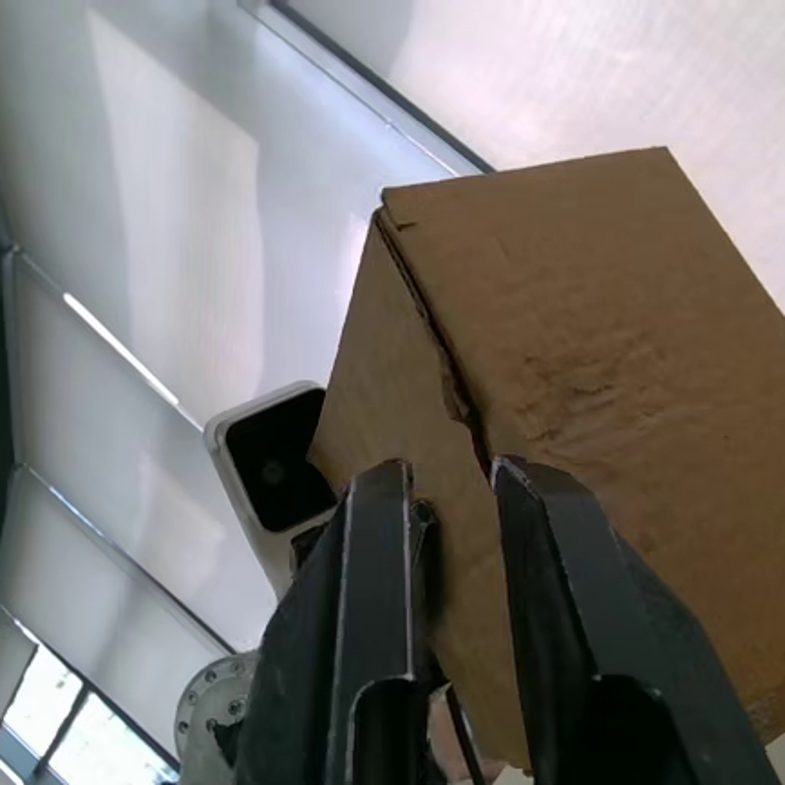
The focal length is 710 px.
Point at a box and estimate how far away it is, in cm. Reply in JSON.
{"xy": [565, 315], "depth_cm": 12.1}
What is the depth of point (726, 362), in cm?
12.6
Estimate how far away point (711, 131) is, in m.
0.793
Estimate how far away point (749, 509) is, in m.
0.113
